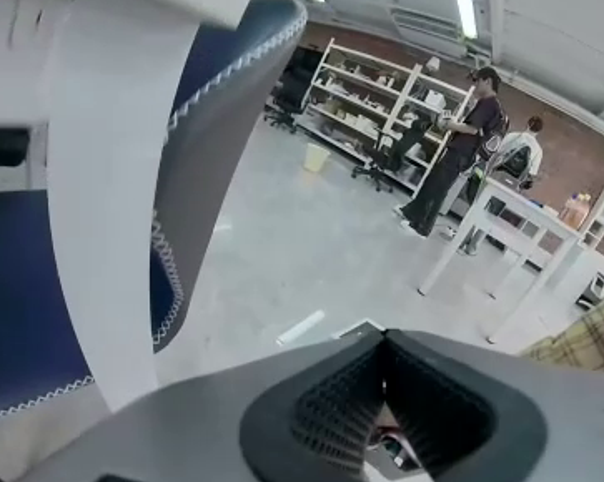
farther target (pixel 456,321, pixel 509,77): pixel 509,77
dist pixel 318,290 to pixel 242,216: 0.62 meters
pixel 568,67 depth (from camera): 1.57 meters
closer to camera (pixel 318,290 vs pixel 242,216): pixel 318,290
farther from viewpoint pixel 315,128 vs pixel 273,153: pixel 315,128
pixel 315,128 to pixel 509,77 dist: 3.56 meters
